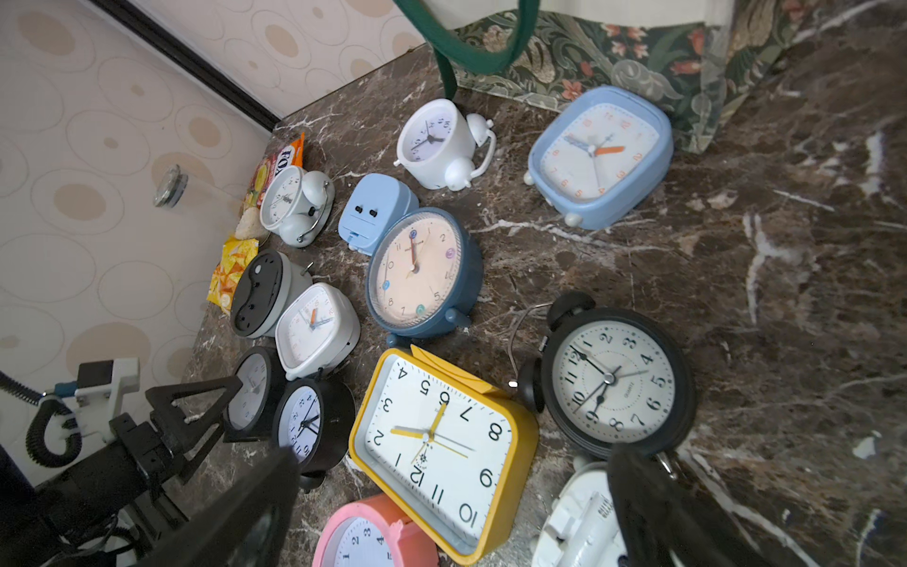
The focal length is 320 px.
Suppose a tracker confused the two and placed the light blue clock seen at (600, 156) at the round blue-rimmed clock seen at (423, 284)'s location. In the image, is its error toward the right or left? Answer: left
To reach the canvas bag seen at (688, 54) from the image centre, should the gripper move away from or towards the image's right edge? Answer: towards
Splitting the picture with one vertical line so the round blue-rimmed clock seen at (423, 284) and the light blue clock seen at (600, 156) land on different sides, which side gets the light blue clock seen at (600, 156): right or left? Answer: right
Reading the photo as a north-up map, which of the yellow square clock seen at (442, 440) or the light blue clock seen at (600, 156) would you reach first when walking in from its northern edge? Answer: the light blue clock
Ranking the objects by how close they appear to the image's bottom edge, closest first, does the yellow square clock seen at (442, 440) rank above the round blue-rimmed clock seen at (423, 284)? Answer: yes
